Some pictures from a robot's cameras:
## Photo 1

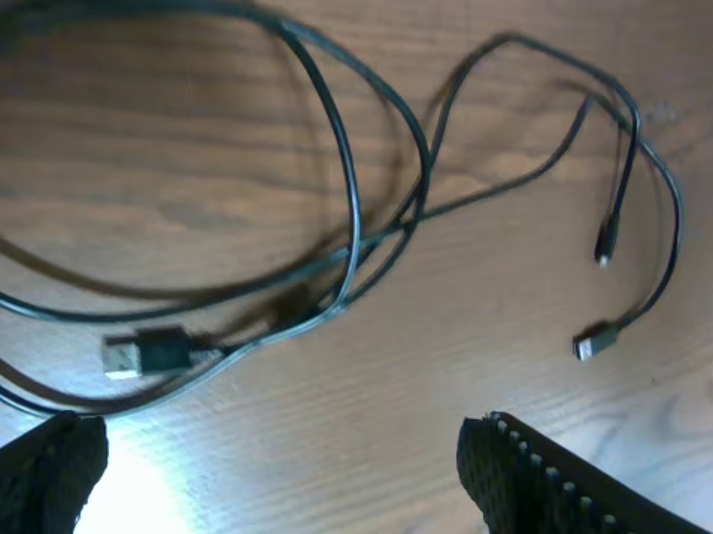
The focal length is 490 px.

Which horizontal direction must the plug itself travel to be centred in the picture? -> Left
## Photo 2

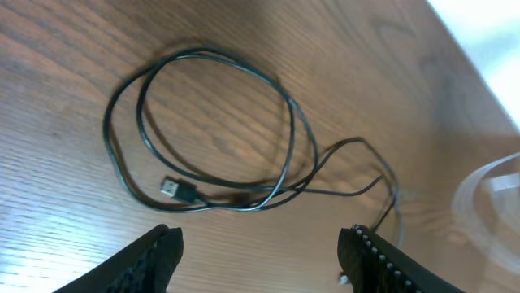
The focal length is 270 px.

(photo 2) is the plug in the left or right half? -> Left
